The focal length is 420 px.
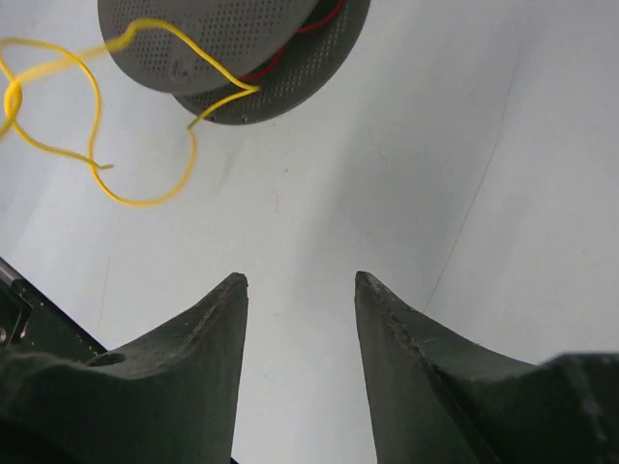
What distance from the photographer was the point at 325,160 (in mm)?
300

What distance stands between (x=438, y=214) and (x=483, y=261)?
0.039 metres

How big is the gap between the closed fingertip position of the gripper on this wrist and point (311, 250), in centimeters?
14.7

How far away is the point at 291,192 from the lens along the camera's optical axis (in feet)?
1.009

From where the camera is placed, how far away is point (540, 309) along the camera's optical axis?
9.39 inches

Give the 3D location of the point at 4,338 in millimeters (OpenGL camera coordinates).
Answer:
(-300, -105, -398)

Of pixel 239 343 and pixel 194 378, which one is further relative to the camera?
pixel 239 343

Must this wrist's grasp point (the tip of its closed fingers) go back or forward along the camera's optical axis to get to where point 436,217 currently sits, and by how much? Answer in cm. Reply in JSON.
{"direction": "forward", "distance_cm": 11.7}

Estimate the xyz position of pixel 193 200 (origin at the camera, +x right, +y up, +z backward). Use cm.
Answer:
(-9.5, 2.6, -34.0)

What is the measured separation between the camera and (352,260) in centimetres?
28.4

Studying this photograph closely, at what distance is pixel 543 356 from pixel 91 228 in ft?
1.226

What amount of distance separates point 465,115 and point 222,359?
23.0 centimetres

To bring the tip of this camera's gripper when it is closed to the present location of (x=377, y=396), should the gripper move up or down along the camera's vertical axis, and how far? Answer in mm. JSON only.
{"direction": "down", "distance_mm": 25}

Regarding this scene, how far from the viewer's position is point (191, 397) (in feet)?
0.242

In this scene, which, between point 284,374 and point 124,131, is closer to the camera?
point 284,374

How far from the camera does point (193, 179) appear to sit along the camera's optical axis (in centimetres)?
34.3

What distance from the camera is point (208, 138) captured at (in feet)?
1.124

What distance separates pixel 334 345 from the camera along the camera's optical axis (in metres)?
0.282

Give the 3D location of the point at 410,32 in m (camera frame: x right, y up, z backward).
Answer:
(0.069, 0.137, -0.287)

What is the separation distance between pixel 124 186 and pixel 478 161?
295mm

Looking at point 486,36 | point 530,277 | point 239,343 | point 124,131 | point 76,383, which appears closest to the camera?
point 76,383

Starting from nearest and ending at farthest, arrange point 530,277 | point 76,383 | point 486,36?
point 76,383, point 530,277, point 486,36

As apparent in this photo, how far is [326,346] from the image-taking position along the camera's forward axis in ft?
0.931

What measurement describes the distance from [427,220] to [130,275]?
25.3cm

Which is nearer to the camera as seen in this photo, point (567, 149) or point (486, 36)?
point (567, 149)

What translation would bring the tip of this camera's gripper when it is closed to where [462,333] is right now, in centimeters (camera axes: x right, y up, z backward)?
(9.6, -4.3, -10.3)

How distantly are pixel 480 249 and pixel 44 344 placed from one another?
0.392 metres
